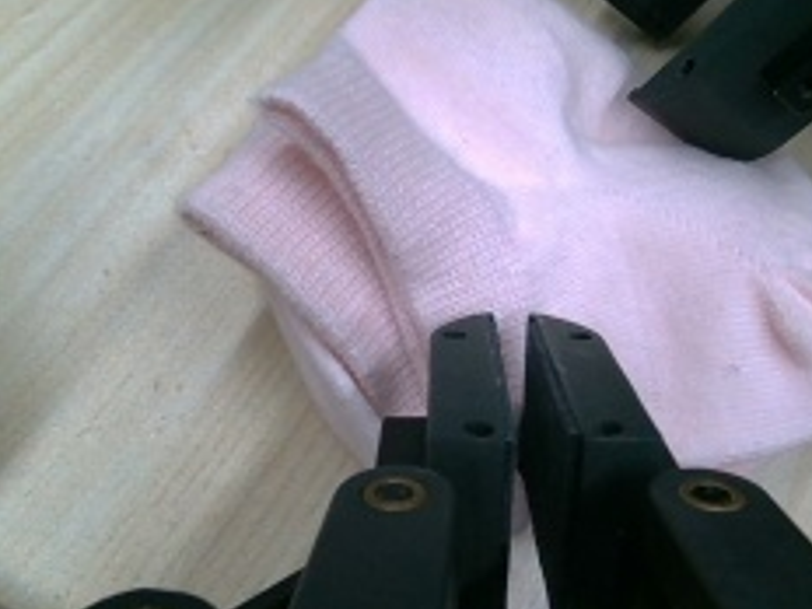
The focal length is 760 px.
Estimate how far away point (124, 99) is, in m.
0.129
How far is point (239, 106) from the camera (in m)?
0.134
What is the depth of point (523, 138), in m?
0.107
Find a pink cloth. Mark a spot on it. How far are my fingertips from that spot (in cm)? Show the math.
Where the fingertips would meet: at (522, 431), depth ≈ 11.4 cm
Pink cloth: at (449, 183), depth ≈ 10.1 cm
Forward = object depth − fingertip depth = 10.1 − 11.4 = -1.3 cm
Right of the fingertips ≈ -1.1 cm
Down from the fingertips ≈ -3.4 cm
Total distance = √(forward² + right² + down²) = √((-1.3)² + (-1.1)² + (-3.4)²) = 3.8 cm
